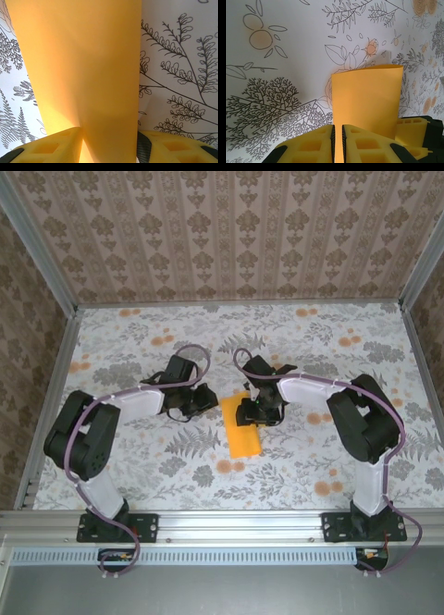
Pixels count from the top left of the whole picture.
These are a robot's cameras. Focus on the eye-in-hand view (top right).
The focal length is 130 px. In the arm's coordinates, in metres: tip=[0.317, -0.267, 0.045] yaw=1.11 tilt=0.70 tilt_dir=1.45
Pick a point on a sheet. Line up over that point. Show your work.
Sheet: pixel (365, 98)
Where the gripper would land: (317, 114)
Error right in the image: about 0.051 m
Error up in the image: about 0.006 m
Image right, in the arm's axes = (cos(yaw), sin(yaw)) = (cos(1.11), sin(1.11)) = (0.445, 0.896)
Image up, in the arm's axes = (-sin(yaw), cos(yaw)) = (-0.896, 0.445)
Move = error right * image right + error up * image up = 0.051 * (0.445, 0.896) + 0.006 * (-0.896, 0.445) = (0.017, 0.048) m
Target = tip + move = (0.317, -0.267) + (0.017, 0.048) = (0.334, -0.219) m
Distance to move = sqrt(0.017^2 + 0.048^2) = 0.051 m
Lined up before moving (within 0.02 m)? 0.051 >= 0.02, so no
